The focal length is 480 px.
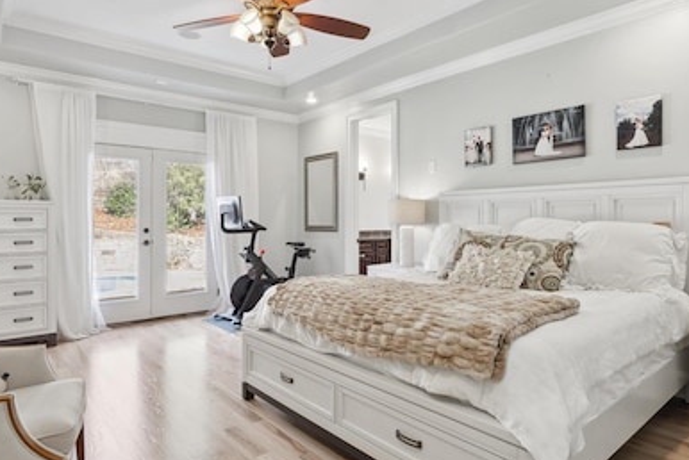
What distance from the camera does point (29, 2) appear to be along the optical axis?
144 inches

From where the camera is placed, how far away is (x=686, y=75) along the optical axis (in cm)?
305

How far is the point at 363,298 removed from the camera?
7.92ft

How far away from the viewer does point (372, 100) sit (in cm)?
532

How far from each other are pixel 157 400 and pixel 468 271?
217 centimetres

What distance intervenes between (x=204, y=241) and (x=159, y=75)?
6.45ft

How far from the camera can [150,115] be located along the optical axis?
17.4ft

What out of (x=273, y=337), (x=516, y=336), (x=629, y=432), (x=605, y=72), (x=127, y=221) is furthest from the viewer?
(x=127, y=221)

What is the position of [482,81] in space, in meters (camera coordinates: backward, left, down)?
(-4.19, -1.23, -1.32)

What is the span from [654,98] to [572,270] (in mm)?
1311

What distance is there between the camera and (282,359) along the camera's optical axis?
2731 millimetres

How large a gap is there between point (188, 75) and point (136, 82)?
548 mm

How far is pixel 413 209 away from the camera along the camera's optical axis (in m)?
4.49

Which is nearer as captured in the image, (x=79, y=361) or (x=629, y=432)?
(x=629, y=432)

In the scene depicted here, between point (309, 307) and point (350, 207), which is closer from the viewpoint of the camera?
point (309, 307)

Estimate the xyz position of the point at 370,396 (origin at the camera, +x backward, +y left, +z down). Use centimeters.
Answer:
(-215, -12, 75)

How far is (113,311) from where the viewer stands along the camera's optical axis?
16.7ft

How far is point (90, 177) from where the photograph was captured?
4.78m

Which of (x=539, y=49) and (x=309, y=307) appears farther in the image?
(x=539, y=49)

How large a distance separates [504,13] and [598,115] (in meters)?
1.01

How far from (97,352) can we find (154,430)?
1849 mm

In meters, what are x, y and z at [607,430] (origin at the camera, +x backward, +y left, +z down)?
(-2.04, -1.12, 0.86)

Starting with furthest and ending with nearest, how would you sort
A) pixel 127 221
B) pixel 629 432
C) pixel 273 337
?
1. pixel 127 221
2. pixel 273 337
3. pixel 629 432
